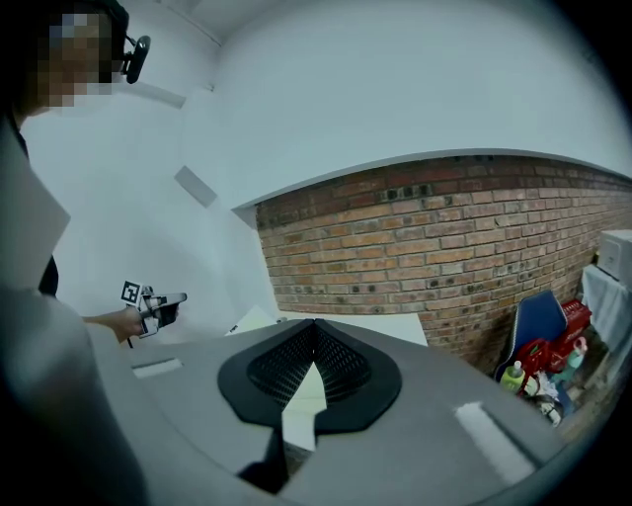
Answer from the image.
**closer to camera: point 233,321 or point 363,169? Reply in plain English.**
Of point 233,321 and point 363,169, the shallower in depth is point 363,169.

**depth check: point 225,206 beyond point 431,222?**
Yep

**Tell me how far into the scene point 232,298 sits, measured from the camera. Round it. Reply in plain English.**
From where the picture was taken, point 232,298 is about 70 cm away.

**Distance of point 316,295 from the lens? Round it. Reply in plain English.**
Along the camera's viewing axis, point 316,295 is 79 cm out.

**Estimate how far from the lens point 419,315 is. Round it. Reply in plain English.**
Measured from the camera, point 419,315 is 61 cm away.

